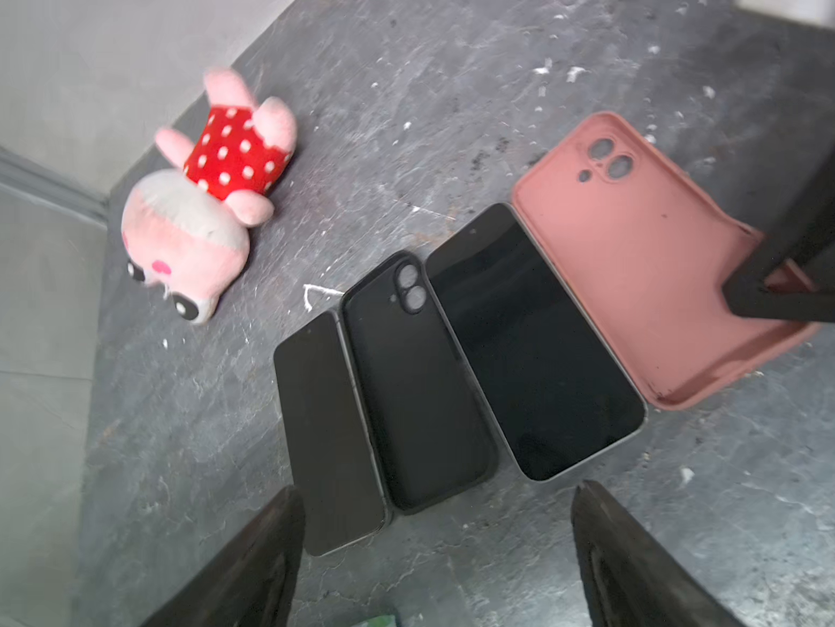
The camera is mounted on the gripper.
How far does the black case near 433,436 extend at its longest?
154 millimetres.
